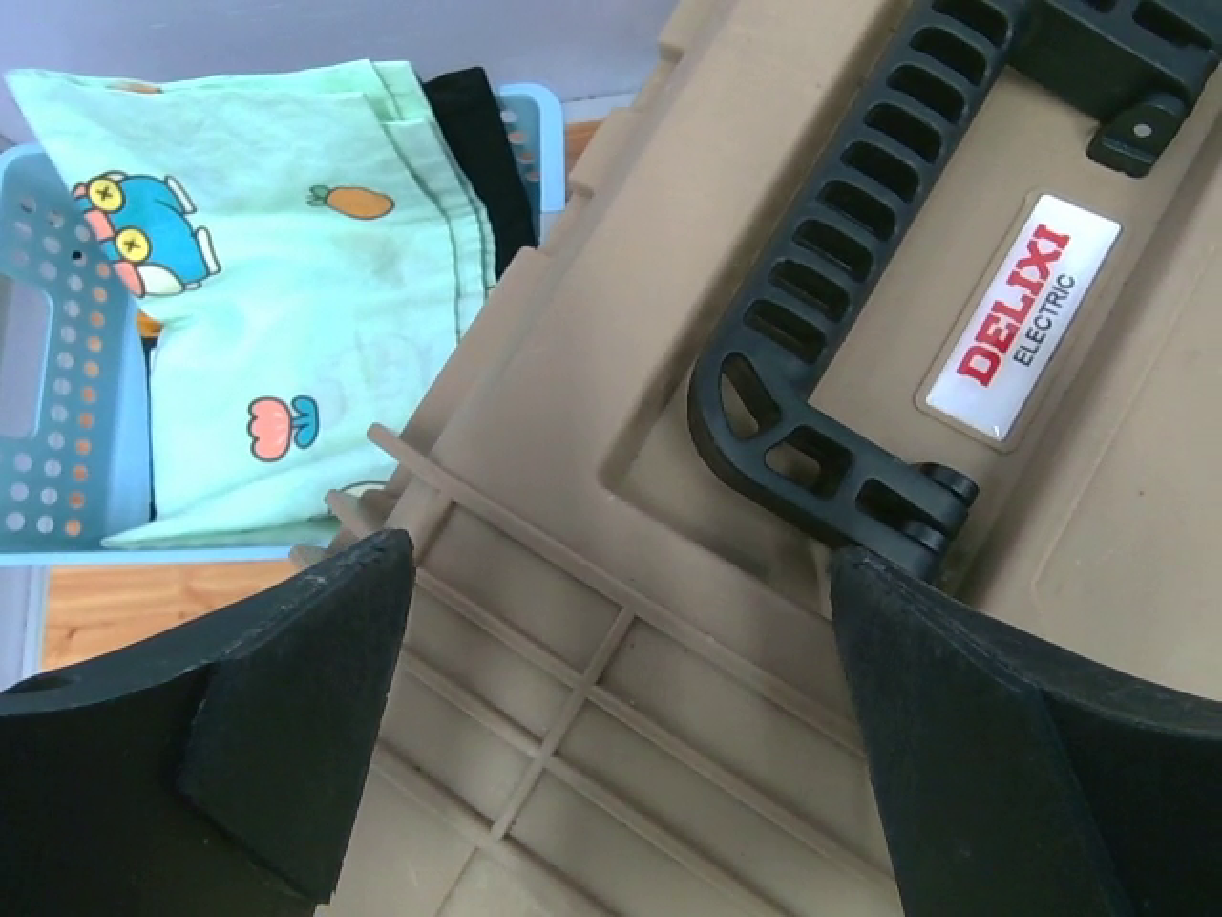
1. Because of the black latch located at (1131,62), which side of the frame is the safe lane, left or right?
left
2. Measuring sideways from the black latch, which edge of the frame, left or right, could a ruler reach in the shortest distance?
right
